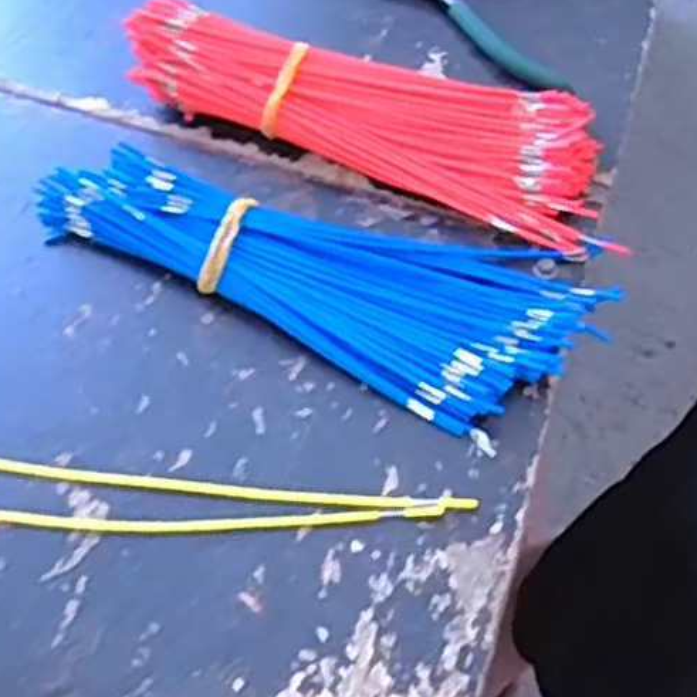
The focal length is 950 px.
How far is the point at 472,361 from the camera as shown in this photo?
1.357 ft

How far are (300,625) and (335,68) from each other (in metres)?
0.27

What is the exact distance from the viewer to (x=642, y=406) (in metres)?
1.03

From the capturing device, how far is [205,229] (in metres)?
0.45

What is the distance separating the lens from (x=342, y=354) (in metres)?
0.42

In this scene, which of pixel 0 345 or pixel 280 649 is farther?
pixel 0 345

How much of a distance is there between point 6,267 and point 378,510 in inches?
8.29

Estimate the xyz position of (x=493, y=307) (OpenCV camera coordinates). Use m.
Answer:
(0.066, -0.019, 0.433)

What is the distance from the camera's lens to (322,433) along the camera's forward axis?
416 mm

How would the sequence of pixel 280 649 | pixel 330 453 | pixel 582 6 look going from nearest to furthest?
pixel 280 649, pixel 330 453, pixel 582 6

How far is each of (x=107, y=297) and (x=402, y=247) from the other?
0.449ft

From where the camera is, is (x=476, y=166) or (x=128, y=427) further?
(x=476, y=166)

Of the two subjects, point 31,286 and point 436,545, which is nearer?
point 436,545

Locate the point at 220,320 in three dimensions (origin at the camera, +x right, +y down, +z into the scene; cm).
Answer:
(-5.7, -1.4, 44.5)

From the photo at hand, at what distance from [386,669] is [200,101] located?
0.941 ft

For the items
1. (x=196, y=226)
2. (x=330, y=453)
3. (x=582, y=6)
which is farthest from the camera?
(x=582, y=6)

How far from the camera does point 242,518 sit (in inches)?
15.58

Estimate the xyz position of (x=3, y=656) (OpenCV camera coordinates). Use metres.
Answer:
(-0.120, 0.107, 0.377)

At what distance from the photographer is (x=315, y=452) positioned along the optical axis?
0.41 metres

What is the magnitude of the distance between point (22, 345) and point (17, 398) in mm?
26

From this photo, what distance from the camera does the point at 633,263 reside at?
113.0cm

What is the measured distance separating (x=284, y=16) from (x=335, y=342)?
0.25m

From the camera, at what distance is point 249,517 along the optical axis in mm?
396
